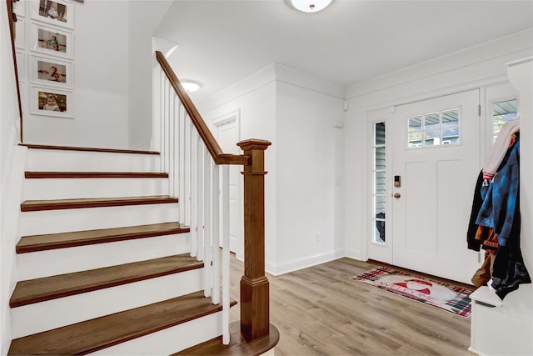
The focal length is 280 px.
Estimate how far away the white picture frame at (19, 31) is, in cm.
293.4
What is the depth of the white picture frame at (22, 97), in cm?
293.4
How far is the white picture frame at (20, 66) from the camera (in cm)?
292.2
